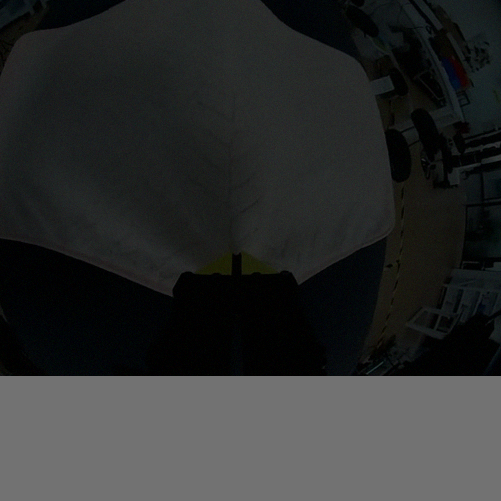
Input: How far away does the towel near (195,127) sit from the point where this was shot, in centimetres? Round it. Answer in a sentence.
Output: Looking through the camera, the towel near (195,127) is about 21 centimeters away.
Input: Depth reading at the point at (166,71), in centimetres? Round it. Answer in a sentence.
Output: The point at (166,71) appears at a camera distance of 20 centimeters.
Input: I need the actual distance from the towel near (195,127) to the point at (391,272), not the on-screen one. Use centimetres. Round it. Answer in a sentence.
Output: The Euclidean distance from the towel near (195,127) to the point at (391,272) measures 184 centimeters.
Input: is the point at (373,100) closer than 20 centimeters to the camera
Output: no
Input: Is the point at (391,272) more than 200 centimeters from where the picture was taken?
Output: no
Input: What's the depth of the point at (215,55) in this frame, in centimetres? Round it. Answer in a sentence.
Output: The point at (215,55) lies at roughly 22 centimeters from the camera.
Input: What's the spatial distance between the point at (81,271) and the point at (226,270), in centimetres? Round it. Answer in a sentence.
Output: distance from the point at (81,271) to the point at (226,270) is roughly 19 centimeters
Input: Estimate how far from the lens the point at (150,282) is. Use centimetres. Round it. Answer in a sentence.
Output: Along the camera's viewing axis, the point at (150,282) is 17 centimeters out.
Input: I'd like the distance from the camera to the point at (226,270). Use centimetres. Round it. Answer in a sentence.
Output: The estimated depth of the point at (226,270) from the camera is 10 centimeters.
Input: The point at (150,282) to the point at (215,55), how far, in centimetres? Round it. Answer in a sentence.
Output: The direct distance between the point at (150,282) and the point at (215,55) works out to 28 centimeters.
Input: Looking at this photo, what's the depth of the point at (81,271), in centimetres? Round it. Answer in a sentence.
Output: The point at (81,271) appears at a camera distance of 16 centimeters.
